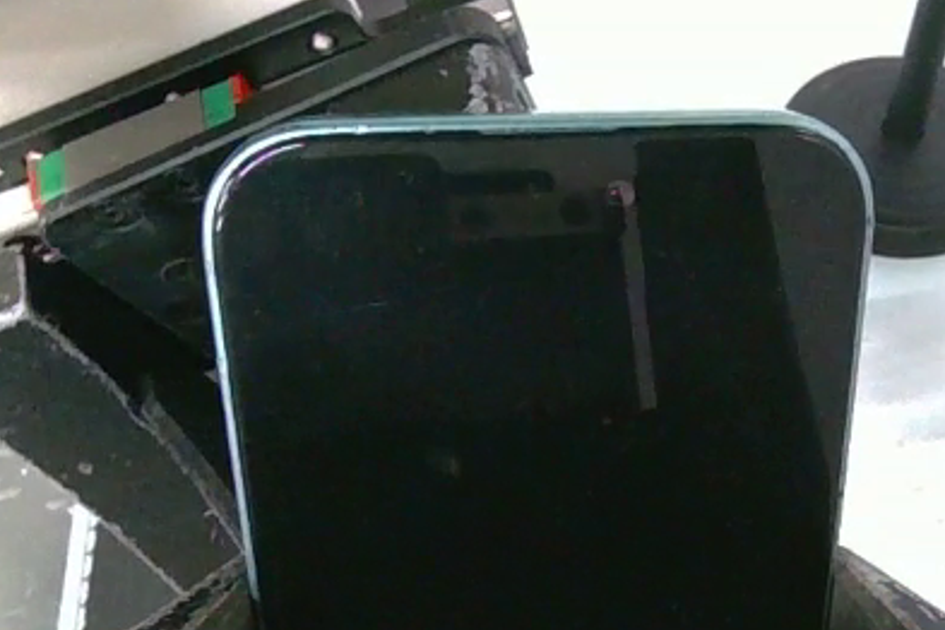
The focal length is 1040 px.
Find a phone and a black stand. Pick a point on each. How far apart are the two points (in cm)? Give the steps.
Phone: pixel (539, 296), depth ≈ 10.8 cm
Black stand: pixel (929, 128), depth ≈ 46.5 cm
Offset in the image plane ≈ 21.0 cm
Depth offset = 46.5 - 10.8 = 35.7 cm
Distance = √(offset in the image plane² + depth offset²) = √(21.0² + 35.7²) = 41.4 cm
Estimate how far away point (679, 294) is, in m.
0.110
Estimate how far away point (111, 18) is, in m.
0.118
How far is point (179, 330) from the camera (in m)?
0.140
